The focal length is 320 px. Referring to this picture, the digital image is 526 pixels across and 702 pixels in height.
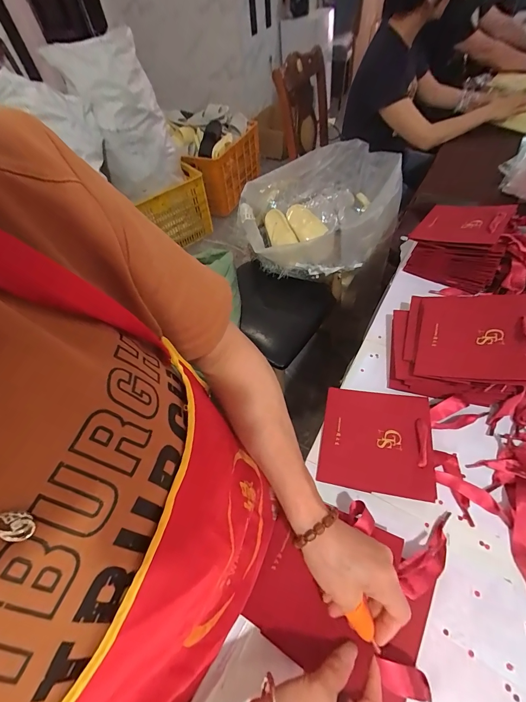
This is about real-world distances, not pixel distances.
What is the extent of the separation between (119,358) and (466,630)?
425 mm

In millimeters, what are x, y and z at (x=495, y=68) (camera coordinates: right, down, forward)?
(1156, -1404, 1594)

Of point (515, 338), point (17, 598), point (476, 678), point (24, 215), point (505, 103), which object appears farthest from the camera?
point (505, 103)

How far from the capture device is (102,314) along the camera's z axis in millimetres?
172

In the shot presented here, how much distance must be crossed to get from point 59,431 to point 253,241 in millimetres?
1188

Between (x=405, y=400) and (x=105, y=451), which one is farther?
(x=405, y=400)

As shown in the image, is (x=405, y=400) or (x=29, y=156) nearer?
(x=29, y=156)

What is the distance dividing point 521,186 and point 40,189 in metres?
1.206

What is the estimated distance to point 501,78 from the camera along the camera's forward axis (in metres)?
1.481

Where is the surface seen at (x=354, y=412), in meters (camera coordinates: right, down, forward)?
(0.131, 0.087, 0.458)

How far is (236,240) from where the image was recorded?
133.5 centimetres

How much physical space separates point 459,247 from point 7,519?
2.186 feet

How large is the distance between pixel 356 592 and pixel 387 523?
5.86 inches

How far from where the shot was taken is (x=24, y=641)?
0.119m

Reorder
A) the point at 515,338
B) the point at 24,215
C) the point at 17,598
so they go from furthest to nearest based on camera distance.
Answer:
the point at 515,338 → the point at 24,215 → the point at 17,598

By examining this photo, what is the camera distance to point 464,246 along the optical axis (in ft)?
1.812

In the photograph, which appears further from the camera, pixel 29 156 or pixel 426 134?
pixel 426 134

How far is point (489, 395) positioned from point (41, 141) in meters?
0.541

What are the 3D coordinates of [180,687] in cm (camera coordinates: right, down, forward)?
(-6.2, 25.3, 24.2)

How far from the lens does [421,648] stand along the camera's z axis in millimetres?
316

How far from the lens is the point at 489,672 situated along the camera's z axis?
305mm

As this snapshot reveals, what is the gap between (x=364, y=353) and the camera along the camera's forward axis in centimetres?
54.1

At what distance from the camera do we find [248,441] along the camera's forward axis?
1.067 ft
